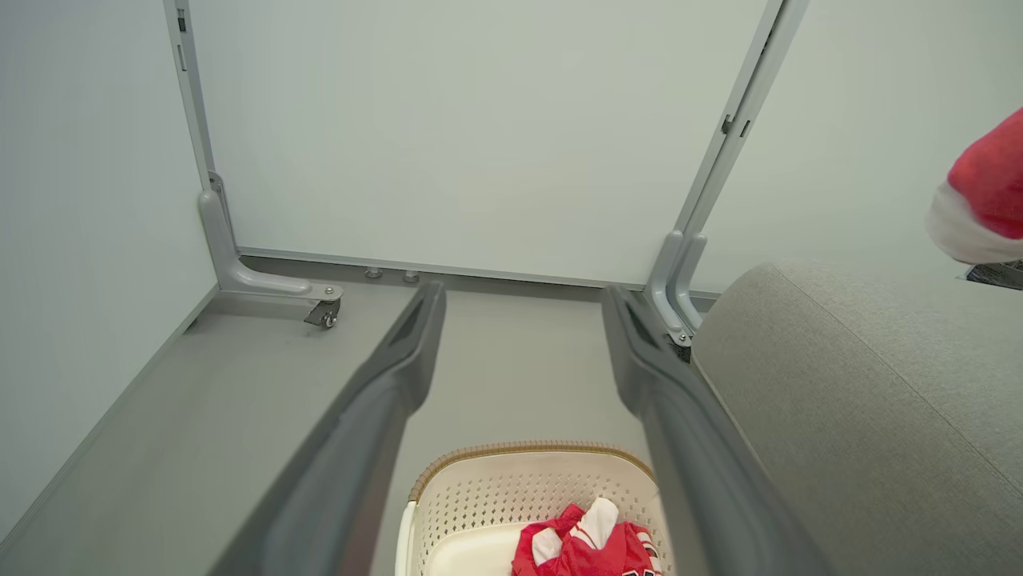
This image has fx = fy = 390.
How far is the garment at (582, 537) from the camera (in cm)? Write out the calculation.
Actual size ≈ 16.4 cm
Edges: (520, 537), (650, 537)
Apparent size = 650 − 520 = 130 px
Distance from the camera = focal length × actual size / apparent size = 390 × 16.4 / 130 = 49.2 cm
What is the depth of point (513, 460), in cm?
46.1
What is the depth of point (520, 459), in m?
0.464
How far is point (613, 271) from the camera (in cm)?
95.3
